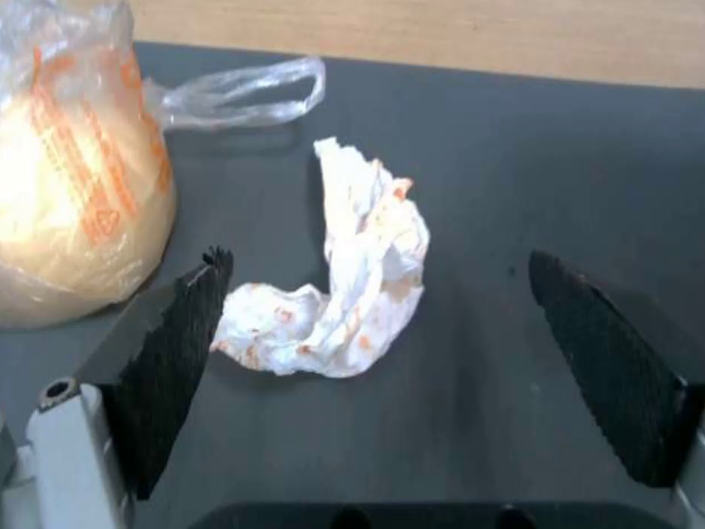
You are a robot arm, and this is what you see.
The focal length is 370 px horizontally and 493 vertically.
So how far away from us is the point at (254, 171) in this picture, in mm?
169 millimeters or so.

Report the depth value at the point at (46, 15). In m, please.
Around 0.116 meters.

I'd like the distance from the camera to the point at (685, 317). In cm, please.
15.3 centimeters or so.

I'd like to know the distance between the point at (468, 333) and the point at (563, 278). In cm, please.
~4.5 centimeters

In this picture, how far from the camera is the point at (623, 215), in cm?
17.8 centimeters.

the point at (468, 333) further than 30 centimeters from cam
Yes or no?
No

